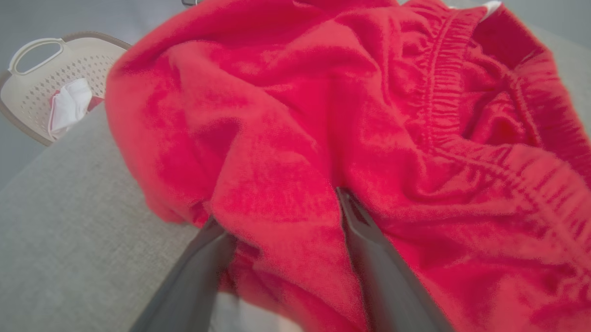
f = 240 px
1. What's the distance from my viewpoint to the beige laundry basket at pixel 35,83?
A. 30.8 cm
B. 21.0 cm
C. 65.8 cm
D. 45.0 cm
D. 45.0 cm
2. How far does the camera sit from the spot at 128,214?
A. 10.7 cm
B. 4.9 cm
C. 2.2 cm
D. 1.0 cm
A. 10.7 cm
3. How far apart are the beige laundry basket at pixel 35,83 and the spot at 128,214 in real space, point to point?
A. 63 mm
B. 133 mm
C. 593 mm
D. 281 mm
C. 593 mm
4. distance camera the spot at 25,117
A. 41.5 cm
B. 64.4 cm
A. 41.5 cm
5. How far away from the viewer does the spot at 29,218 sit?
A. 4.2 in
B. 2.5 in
A. 4.2 in
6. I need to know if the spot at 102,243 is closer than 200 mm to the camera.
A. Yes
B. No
A. Yes
